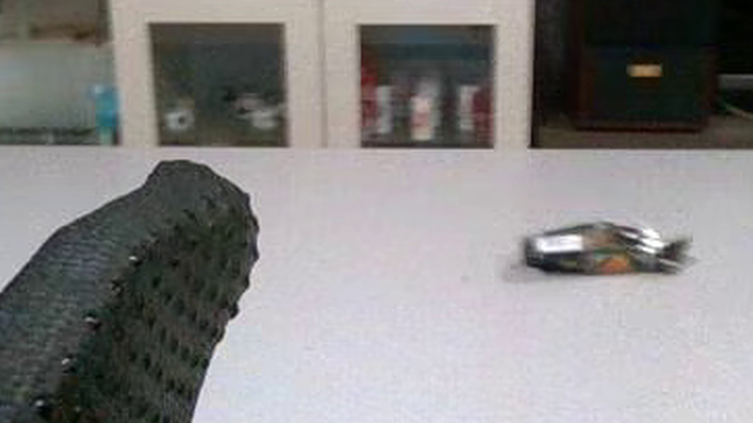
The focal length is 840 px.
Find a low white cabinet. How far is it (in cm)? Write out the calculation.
Pixel: (320, 57)
Edge pixels: (114, 59), (533, 61)
Apparent span = √((533 − 114)² + (61 − 59)²) = 419 px
True span ≈ 66.8 cm
Depth = focal length × true span ÷ apparent span = 840 × 66.8 ÷ 419 = 133.9 cm
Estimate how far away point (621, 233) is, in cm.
61.5
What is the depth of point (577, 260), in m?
0.60
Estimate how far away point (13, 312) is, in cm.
6.8
